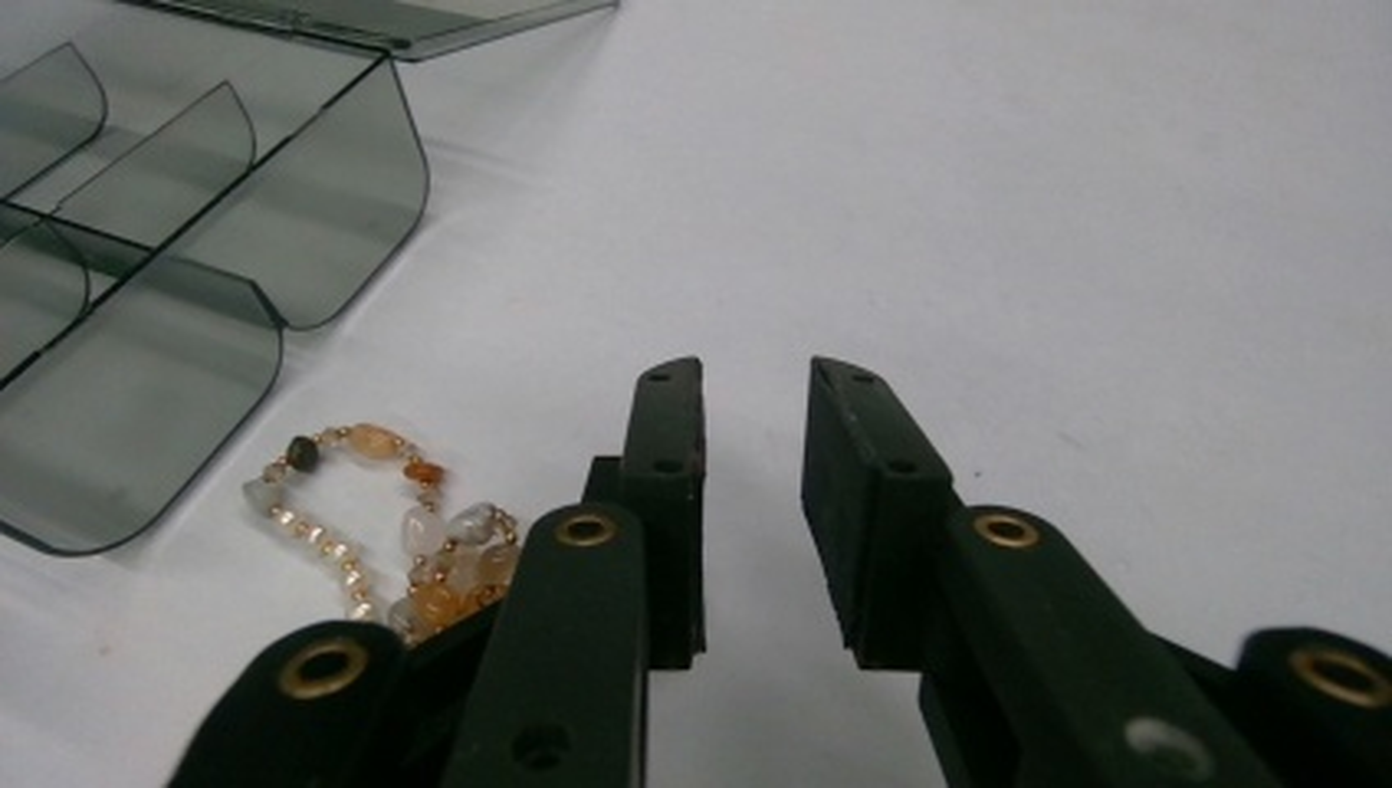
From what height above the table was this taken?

0.133 meters

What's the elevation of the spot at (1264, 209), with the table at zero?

0.000 meters

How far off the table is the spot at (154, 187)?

0.015 meters

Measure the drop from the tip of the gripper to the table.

0.038 meters

